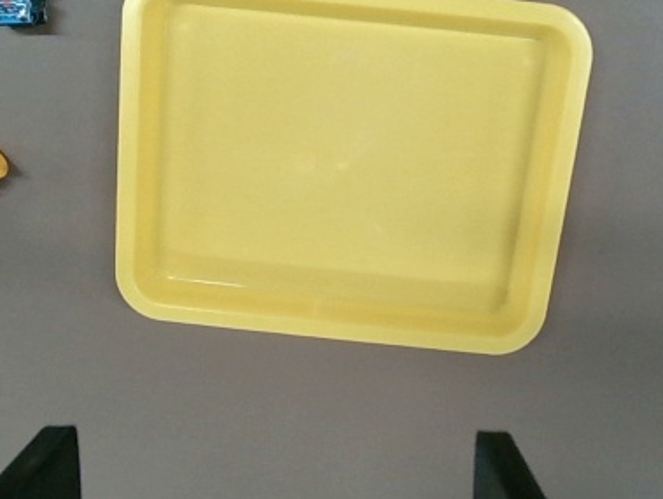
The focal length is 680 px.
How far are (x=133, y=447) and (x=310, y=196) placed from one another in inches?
10.74

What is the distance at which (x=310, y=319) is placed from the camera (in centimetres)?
53.4

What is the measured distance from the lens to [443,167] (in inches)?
20.33

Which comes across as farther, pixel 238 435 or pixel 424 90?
pixel 238 435

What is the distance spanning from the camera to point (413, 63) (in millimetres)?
494

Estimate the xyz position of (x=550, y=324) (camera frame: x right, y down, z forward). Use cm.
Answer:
(17.7, 6.0, 55.2)

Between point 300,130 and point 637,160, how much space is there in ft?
0.847

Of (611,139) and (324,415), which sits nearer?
(611,139)

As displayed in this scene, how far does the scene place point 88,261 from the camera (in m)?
0.551

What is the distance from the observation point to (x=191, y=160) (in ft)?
1.709

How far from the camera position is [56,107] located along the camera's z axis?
51.5cm

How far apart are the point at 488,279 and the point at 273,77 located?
231mm

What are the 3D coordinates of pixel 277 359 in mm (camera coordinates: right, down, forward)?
(-45, 91, 570)

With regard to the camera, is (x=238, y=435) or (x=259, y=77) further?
(x=238, y=435)

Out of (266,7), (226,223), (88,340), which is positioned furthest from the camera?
(88,340)

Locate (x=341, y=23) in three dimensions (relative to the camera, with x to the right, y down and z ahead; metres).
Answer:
(0.008, -0.166, 0.488)

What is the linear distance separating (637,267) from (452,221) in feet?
0.498

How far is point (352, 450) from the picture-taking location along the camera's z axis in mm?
592

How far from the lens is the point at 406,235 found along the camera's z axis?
53.4cm

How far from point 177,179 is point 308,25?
156 mm

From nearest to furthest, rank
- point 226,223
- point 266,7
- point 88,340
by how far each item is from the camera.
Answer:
1. point 266,7
2. point 226,223
3. point 88,340

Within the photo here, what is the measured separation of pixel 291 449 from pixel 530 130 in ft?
1.087

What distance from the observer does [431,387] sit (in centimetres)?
57.2
